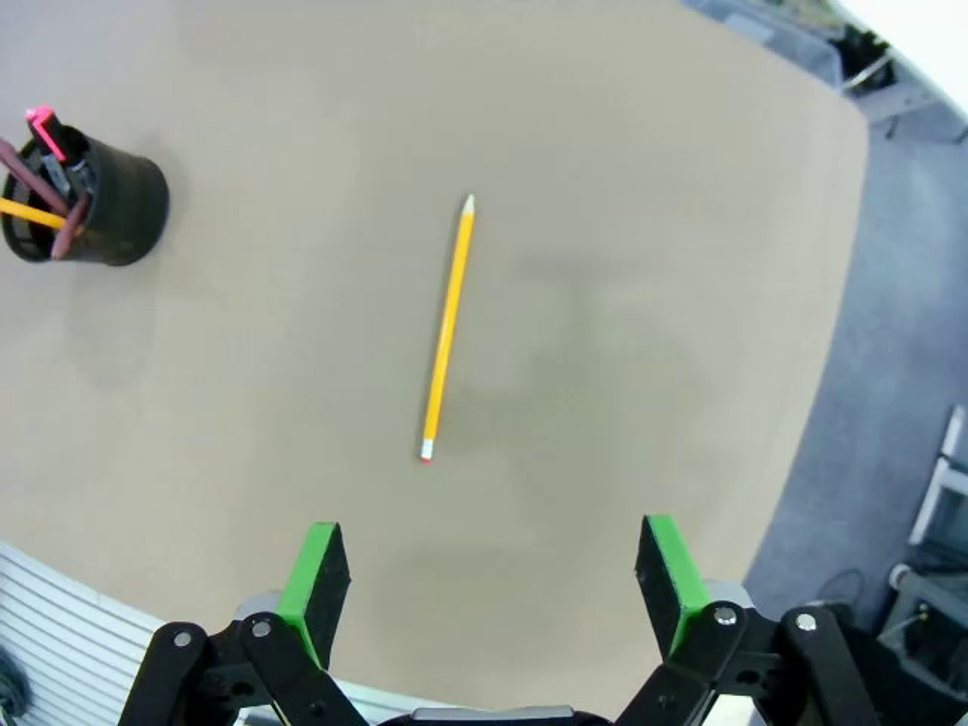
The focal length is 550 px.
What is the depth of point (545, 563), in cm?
39.7
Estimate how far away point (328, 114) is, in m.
0.334
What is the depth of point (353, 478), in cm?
37.3
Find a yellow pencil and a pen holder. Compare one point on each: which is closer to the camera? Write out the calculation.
Yellow pencil: pixel (449, 324), depth ≈ 35.7 cm
Pen holder: pixel (114, 204), depth ≈ 26.3 cm
Compare the depths: 26.3 < 35.7
Closer: pen holder
